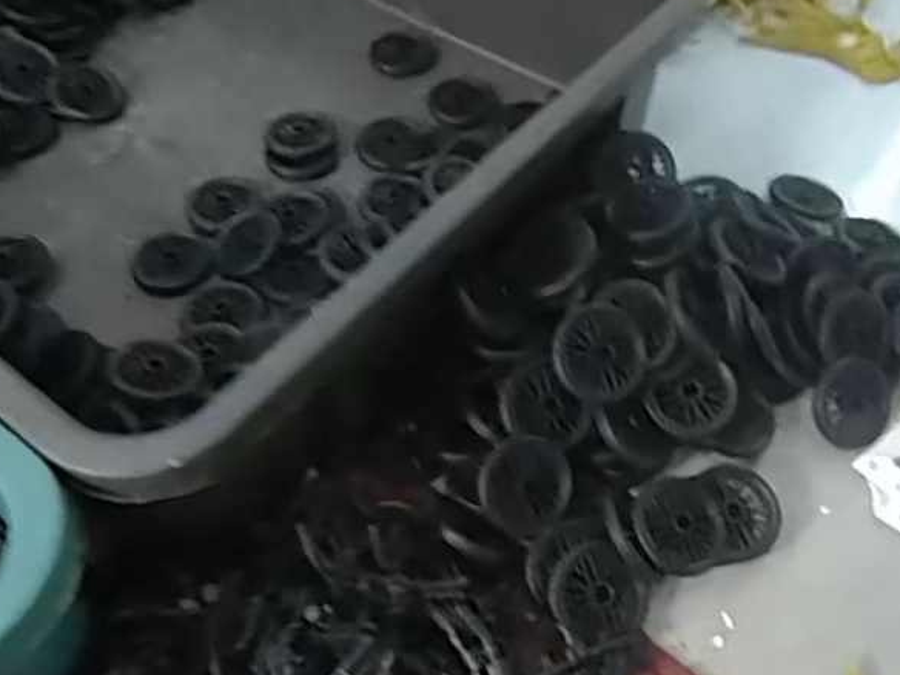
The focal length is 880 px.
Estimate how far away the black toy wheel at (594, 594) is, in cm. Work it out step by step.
Endpoints: (572, 548), (614, 637)
True size ≈ 3.6 cm
Size in the image = √((614 - 572)² + (637 - 548)²) = 98 px
Distance from the camera = focal length · true size / size in the image = 880 · 3.6 / 98 = 32.3 cm
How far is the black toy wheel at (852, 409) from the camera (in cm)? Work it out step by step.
Endpoints: (851, 356), (851, 450)
True size ≈ 4.0 cm
Size in the image = 450 - 356 = 94 px
Distance from the camera = focal length · true size / size in the image = 880 · 4.0 / 94 = 37.4 cm
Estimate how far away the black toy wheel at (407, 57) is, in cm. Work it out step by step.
Endpoints: (368, 54), (438, 54)
True size ≈ 4.2 cm
Size in the image = 438 - 368 = 70 px
Distance from the camera = focal length · true size / size in the image = 880 · 4.2 / 70 = 52.8 cm
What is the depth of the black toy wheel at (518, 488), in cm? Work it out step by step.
Endpoints: (522, 435), (522, 541)
True size ≈ 4.0 cm
Size in the image = 541 - 435 = 106 px
Distance from the camera = focal length · true size / size in the image = 880 · 4.0 / 106 = 33.2 cm
